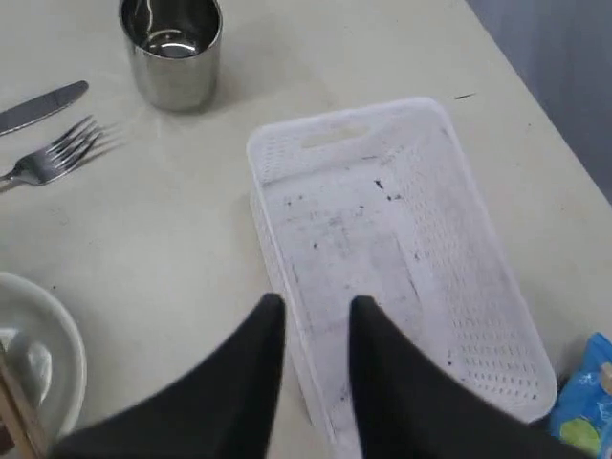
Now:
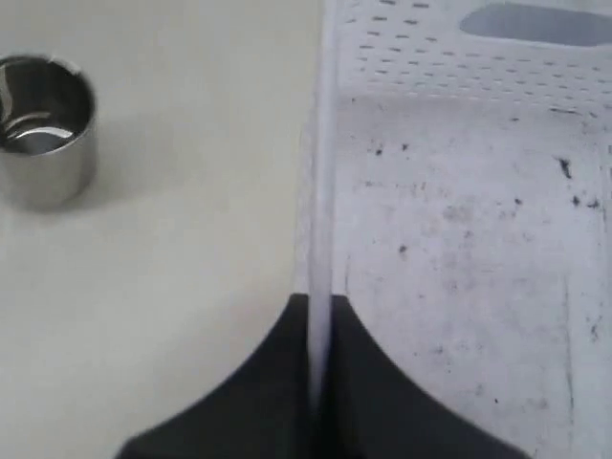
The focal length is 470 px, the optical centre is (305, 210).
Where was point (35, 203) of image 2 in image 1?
[178, 106]
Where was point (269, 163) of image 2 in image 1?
[364, 65]
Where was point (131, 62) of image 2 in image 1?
out of view
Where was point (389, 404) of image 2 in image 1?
on the gripper
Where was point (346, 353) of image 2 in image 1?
on the gripper
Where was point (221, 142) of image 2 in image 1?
[320, 46]
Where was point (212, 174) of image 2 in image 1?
[315, 77]
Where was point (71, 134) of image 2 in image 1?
[197, 46]
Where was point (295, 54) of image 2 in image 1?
out of view
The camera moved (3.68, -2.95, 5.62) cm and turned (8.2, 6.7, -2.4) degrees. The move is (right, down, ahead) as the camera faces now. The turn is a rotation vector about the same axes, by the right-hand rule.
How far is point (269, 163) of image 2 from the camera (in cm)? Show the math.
Match in image 1: (364, 65)
Lens distortion: small
With the camera's turn undone = (364, 65) rotated by (-8.2, -6.7, 2.4) degrees = (312, 138)
Disparity in x = 312 − 269 = 43 px
Pixels from centre = 312 − 305 = 7 px
Depth = (focal length × move right − pixels from centre × move ahead) ÷ disparity = (470 × 3.68 − 7 × 5.62) ÷ 43 = (1729.6 − 39.34) ÷ 43 = 1690.26 ÷ 43 = 39.3 cm
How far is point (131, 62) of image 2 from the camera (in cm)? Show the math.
Match in image 1: out of view, so can't triangulate
Depth by eye ≈ 38.1 cm
